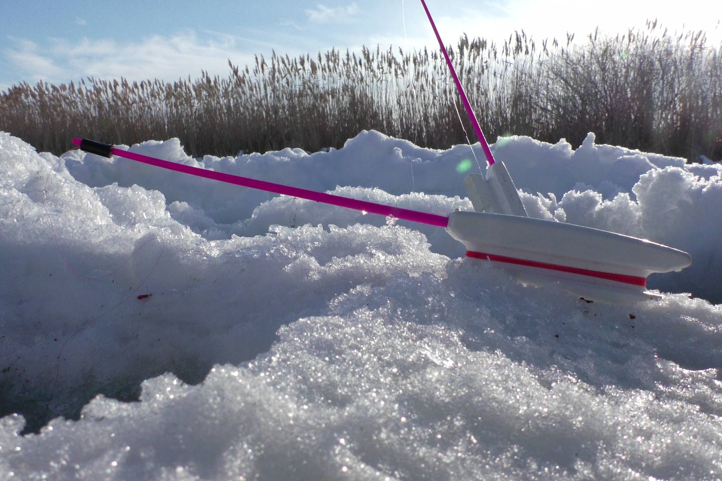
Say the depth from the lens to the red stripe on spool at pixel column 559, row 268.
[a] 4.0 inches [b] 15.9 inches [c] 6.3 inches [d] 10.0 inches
[d] 10.0 inches
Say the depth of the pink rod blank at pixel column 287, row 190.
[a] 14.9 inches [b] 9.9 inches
[b] 9.9 inches
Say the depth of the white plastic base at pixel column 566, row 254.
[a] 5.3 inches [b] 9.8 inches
[b] 9.8 inches
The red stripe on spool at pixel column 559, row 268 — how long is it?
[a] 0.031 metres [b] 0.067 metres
[b] 0.067 metres
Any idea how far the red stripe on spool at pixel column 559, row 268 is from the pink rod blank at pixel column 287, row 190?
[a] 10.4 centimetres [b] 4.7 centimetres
[a] 10.4 centimetres
